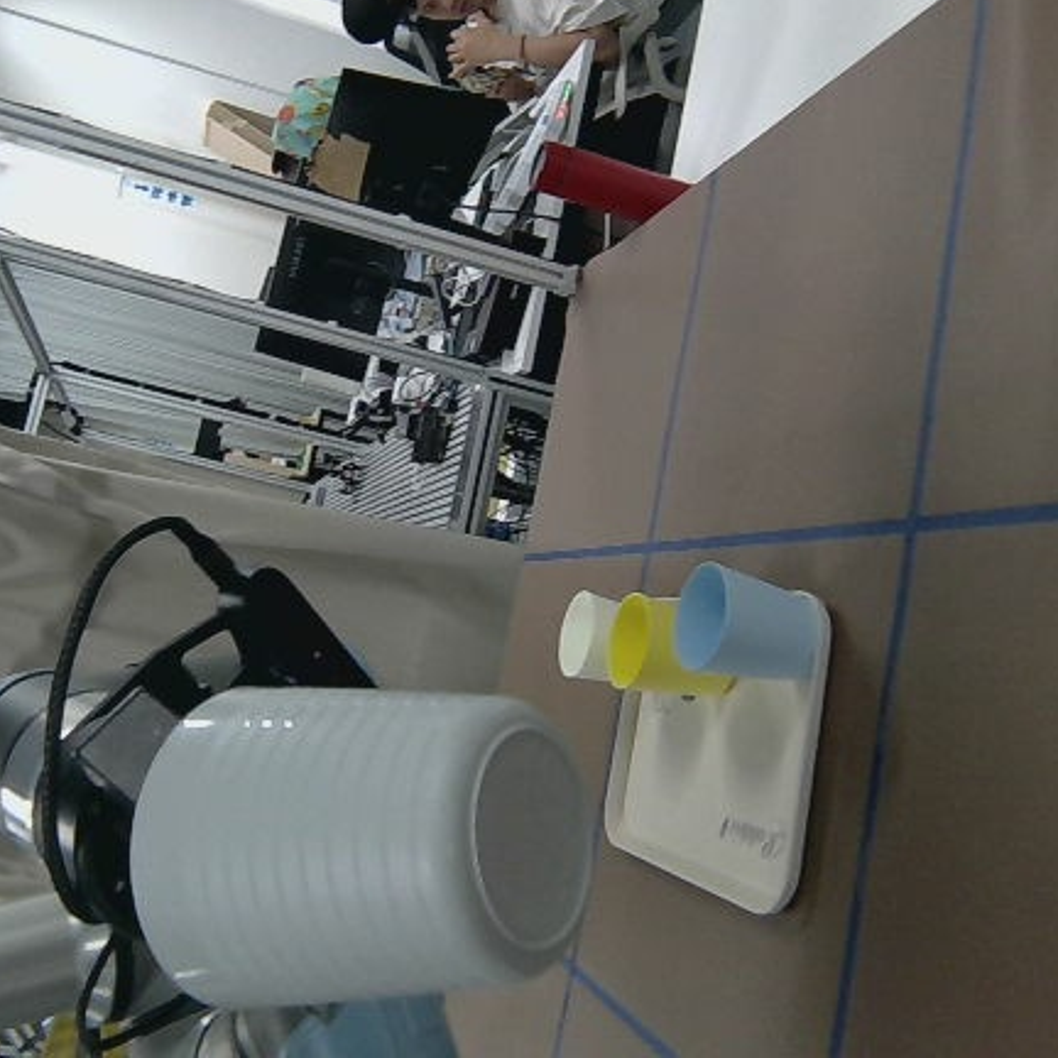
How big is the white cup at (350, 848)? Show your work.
True span ~ 13.0 cm
Opposite edges: (131, 848), (589, 848)
Apparent span = 589 - 131 = 458 px
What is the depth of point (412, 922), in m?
0.27
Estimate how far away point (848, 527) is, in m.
0.79
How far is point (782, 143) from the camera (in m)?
1.03
